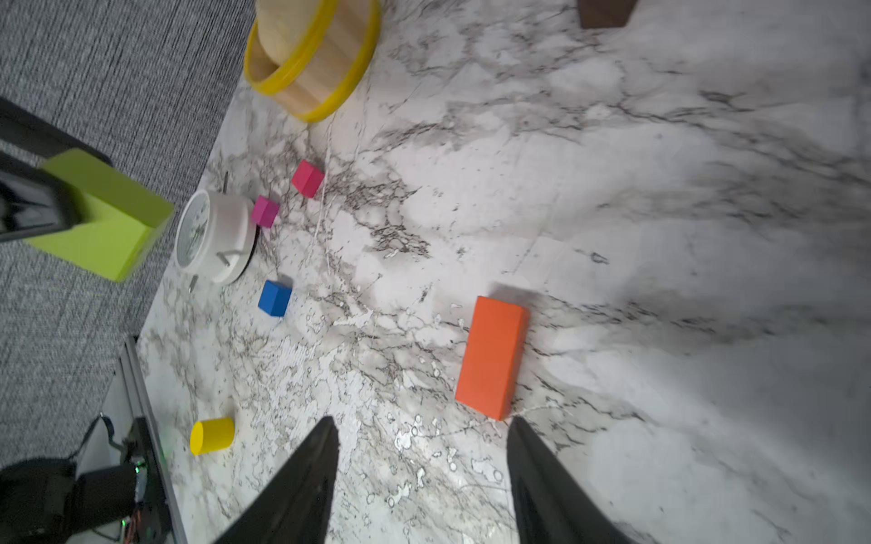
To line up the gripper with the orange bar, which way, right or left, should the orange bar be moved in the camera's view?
left
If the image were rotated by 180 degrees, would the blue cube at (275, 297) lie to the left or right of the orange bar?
right
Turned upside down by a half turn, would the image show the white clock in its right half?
yes
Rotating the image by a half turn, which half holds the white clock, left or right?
right
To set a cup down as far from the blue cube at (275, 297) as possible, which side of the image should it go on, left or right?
right
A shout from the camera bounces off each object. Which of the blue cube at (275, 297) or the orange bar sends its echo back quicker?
the orange bar
